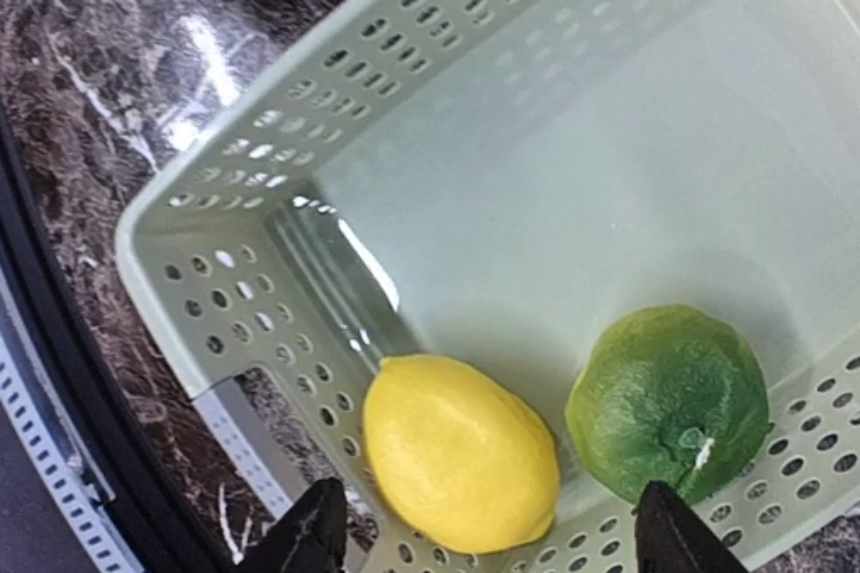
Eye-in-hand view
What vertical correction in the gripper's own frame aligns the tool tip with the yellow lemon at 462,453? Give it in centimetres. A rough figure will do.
For the arm to point straight at the yellow lemon at 462,453, its up/down shift in the gripper's own frame is 7 cm down.
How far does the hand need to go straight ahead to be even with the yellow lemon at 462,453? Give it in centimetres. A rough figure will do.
Estimated 7 cm.
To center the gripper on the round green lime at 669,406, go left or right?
Right, as far as I can tell.
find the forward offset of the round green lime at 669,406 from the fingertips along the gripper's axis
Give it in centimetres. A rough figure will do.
Approx. 7 cm.
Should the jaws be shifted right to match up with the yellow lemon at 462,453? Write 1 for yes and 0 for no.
0
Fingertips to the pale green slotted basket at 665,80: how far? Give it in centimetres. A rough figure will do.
My estimate: 18 cm.
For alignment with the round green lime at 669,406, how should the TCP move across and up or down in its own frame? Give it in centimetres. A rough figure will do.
Go 6 cm to the right and 4 cm down.
